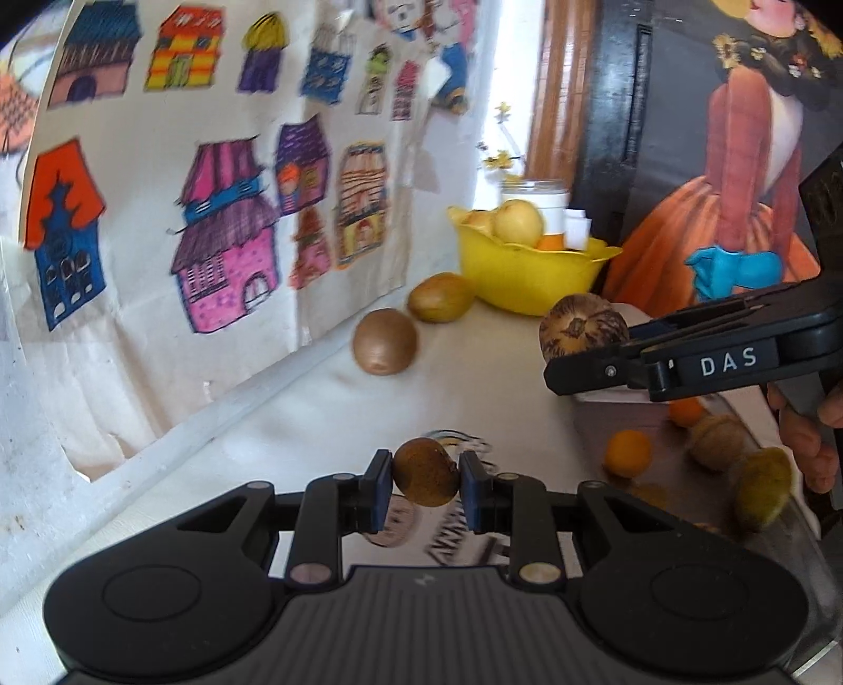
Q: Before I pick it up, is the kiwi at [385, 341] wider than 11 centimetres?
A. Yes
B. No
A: B.
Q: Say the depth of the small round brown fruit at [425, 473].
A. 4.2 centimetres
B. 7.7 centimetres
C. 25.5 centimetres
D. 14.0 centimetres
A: D.
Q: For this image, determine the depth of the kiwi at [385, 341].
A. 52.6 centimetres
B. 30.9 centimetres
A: B.
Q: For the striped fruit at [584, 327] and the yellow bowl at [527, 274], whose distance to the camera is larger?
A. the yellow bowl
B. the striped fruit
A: A.
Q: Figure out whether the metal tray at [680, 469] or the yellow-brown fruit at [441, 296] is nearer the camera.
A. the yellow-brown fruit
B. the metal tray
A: B.
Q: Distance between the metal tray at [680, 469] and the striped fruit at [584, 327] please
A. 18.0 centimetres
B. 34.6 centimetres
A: A.
